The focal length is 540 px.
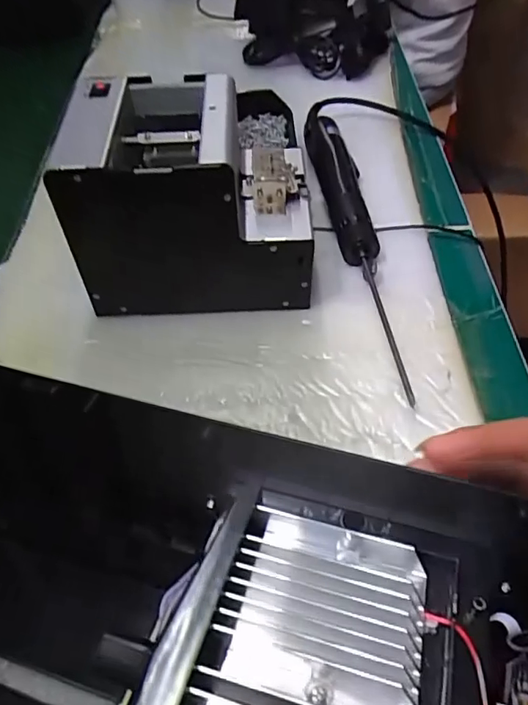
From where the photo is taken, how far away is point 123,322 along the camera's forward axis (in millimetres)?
450

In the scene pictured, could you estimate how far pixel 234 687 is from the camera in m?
0.20

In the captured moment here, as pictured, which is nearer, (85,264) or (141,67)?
(85,264)

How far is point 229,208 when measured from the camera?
14.78 inches

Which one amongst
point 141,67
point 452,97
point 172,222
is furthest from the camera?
point 452,97

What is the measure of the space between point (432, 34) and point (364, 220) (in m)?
0.80

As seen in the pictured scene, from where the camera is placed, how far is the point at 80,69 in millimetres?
764

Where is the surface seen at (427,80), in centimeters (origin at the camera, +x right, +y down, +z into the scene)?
(34.9, -57.9, 115.6)

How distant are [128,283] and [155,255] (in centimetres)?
3.7

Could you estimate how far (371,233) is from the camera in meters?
0.47

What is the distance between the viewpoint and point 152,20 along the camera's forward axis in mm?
798

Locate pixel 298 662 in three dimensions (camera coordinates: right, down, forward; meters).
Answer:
(0.013, 0.118, 0.207)

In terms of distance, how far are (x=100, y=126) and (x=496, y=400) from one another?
1.118ft

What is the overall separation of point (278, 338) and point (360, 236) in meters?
0.12

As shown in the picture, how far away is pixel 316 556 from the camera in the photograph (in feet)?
0.76

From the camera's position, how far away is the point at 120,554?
32.5 cm

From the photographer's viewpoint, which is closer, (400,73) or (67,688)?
(67,688)

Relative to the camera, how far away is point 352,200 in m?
0.49

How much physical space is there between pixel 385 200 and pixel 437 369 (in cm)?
33.9

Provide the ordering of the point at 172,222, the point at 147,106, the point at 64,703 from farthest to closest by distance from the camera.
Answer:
the point at 147,106 → the point at 172,222 → the point at 64,703

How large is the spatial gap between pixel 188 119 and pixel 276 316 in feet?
0.58

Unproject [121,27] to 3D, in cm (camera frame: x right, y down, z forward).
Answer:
(-21.5, -49.0, 82.0)
